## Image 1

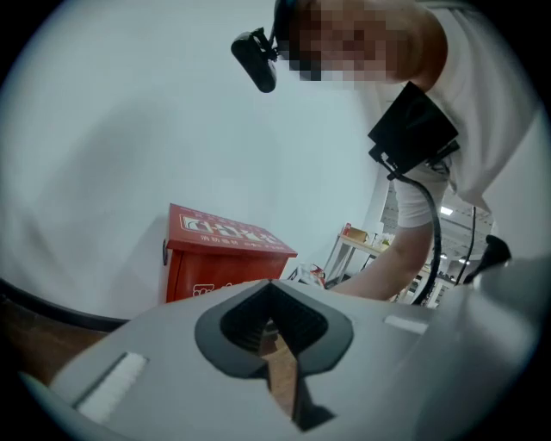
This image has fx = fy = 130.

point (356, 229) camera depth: 116 cm.
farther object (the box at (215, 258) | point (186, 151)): Point (186, 151).
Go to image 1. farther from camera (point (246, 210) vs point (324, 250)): Point (324, 250).
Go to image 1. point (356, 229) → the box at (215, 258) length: 131 cm.
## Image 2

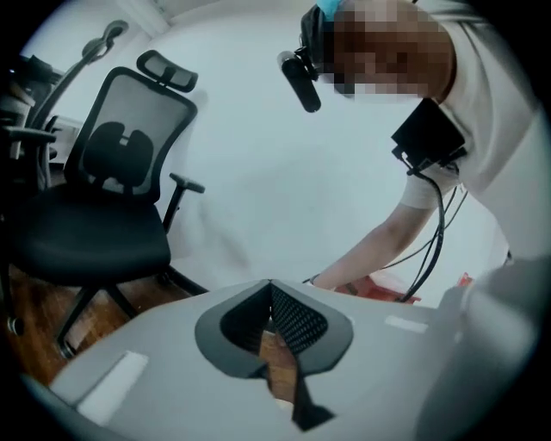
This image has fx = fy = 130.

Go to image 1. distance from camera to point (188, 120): 25 cm.
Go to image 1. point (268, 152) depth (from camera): 45 cm.
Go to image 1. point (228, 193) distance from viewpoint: 39 cm.
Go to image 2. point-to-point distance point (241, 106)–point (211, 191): 41 cm.
